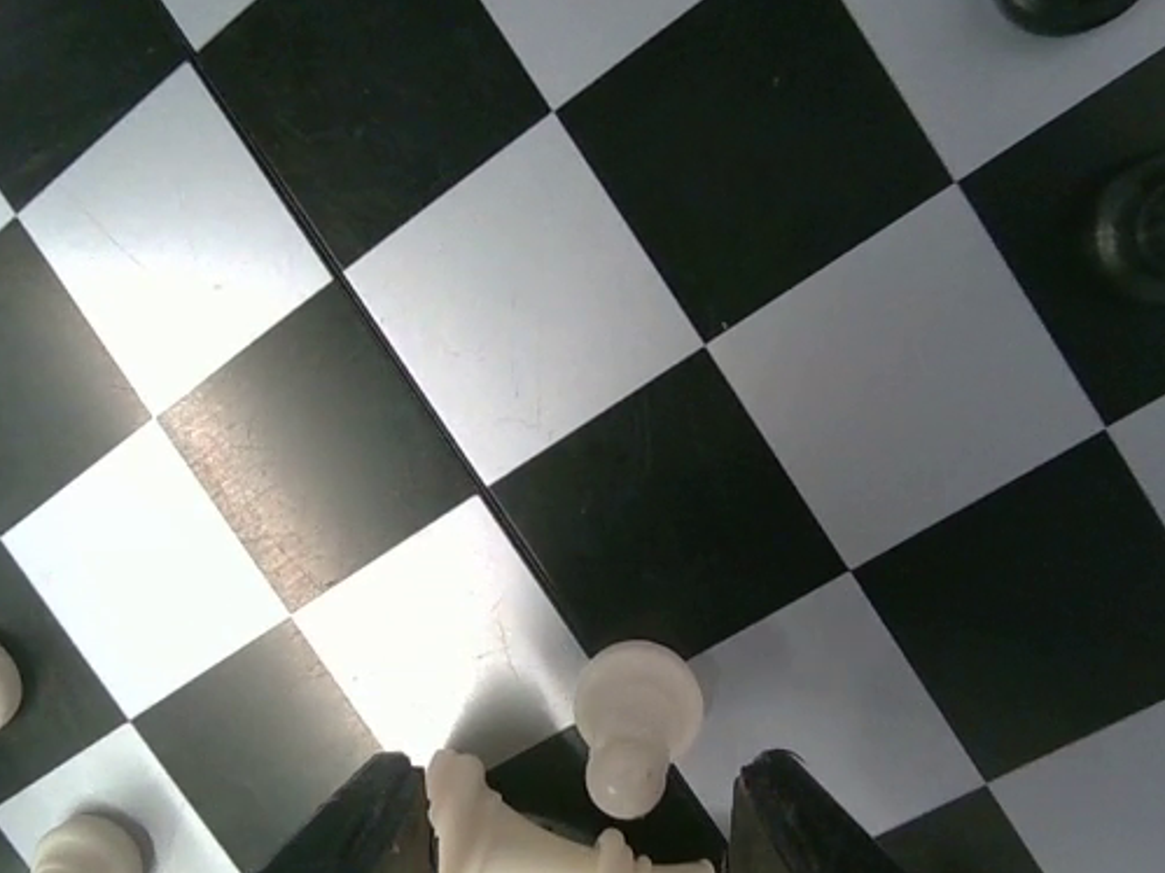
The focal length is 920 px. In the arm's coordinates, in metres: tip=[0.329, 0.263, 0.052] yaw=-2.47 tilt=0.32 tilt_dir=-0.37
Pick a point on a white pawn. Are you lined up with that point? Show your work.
White pawn: pixel (87, 860)
Going straight down, the gripper lands at: (578, 798)
Gap right in the picture: about -0.073 m
Gap up in the picture: about -0.026 m
Picture right, in the arm's axes = (cos(yaw), sin(yaw)) = (cos(-2.47), sin(-2.47)) = (-0.783, -0.622)
Picture up, in the arm's axes = (-sin(yaw), cos(yaw)) = (0.622, -0.783)
Move = gap right * picture right + gap up * picture up = -0.073 * (-0.783, -0.622) + (-0.026) * (0.622, -0.783) = (0.041, 0.066) m
Goal = tip + move = (0.329, 0.263) + (0.041, 0.066) = (0.370, 0.329) m
Distance to move = sqrt(0.041^2 + 0.066^2) = 0.078 m
Lined up (within 0.02 m)? 0.078 >= 0.02, so no
